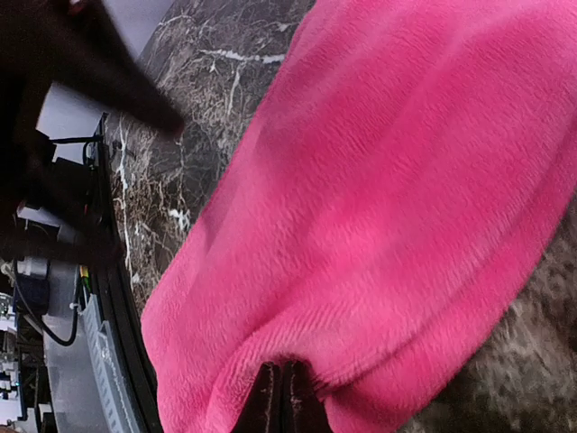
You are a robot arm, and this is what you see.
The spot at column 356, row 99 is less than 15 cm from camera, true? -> Yes.
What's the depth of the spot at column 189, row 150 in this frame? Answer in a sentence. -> The photo places the spot at column 189, row 150 at a depth of 20.1 cm.
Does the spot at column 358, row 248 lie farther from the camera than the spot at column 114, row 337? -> No.
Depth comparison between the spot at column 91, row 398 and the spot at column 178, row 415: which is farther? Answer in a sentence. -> As for the spot at column 91, row 398 and the spot at column 178, row 415, the farther away is the spot at column 91, row 398.
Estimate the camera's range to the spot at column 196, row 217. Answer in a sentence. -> Along the camera's viewing axis, the spot at column 196, row 217 is 17.6 cm out.
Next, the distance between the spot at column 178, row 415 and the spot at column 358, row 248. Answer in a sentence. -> The vector from the spot at column 178, row 415 to the spot at column 358, row 248 has a length of 9.4 cm.
